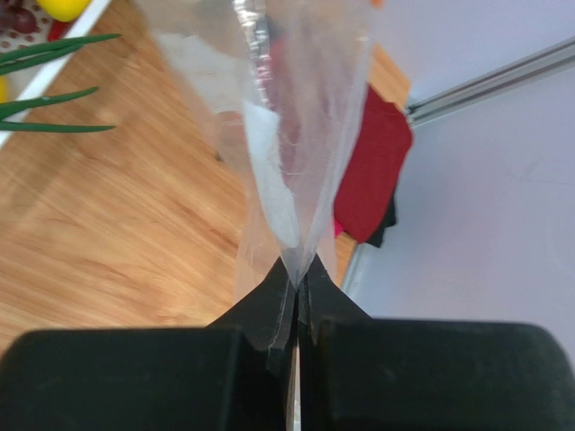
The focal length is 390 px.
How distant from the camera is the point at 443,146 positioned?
640 mm

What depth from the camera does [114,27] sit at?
0.40m

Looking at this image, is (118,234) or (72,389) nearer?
(72,389)

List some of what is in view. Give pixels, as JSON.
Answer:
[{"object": "zip-top bag", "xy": [306, 108]}]

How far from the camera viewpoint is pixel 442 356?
0.104 ft

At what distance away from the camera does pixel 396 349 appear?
3.2 cm

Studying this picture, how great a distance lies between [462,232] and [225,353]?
53.6cm

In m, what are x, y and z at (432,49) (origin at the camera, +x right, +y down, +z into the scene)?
(0.244, -0.279, 0.637)

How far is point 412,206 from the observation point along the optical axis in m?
0.61

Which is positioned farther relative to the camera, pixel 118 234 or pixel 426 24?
pixel 426 24

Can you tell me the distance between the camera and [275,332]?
7.4 cm

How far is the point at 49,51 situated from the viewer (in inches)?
11.02

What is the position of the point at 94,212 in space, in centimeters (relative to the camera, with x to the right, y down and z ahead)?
(-18.2, -0.3, 36.9)

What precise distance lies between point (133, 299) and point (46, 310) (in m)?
0.07

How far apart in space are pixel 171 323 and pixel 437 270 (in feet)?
1.11

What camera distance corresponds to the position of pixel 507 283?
429 millimetres

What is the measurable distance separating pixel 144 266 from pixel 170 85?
20.0 centimetres

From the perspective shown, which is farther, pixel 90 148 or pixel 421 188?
pixel 421 188
